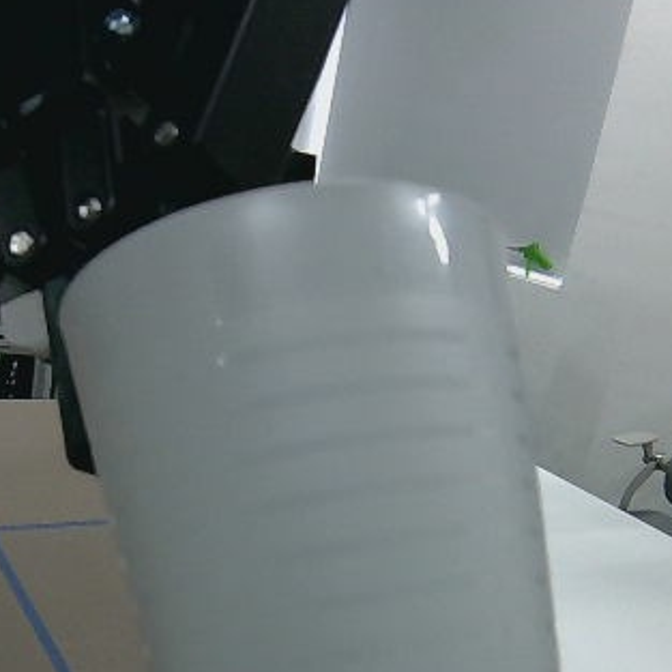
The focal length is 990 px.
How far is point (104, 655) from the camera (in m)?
0.778
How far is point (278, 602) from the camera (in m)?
0.167
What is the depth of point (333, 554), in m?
0.166
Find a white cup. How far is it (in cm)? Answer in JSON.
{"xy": [293, 353], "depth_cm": 16.7}
